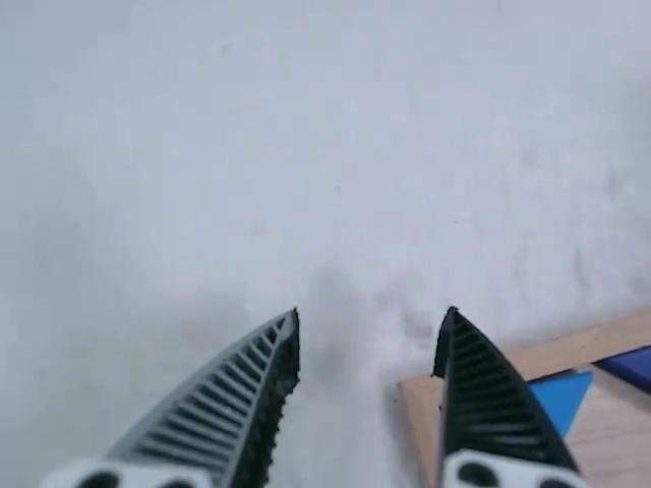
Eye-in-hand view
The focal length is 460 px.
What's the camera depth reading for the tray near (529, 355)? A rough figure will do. 0.14 m.
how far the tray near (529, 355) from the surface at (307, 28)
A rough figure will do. 0.16 m.
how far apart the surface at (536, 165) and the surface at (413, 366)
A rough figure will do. 0.09 m.
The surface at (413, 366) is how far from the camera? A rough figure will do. 0.15 m.
